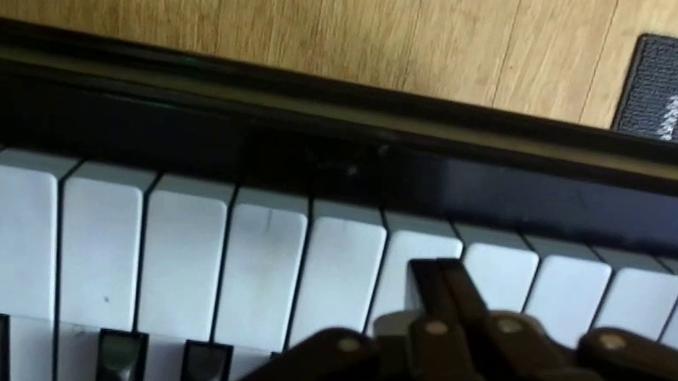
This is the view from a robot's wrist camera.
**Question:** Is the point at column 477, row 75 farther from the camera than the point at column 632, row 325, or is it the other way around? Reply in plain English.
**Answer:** Of the two, the point at column 477, row 75 and the point at column 632, row 325, the farther is the point at column 477, row 75.

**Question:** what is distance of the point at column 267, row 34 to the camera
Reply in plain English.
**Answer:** Measured from the camera, the point at column 267, row 34 is 887 millimetres away.

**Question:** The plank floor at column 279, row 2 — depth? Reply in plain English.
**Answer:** The distance between the lens and the plank floor at column 279, row 2 is 873 millimetres.

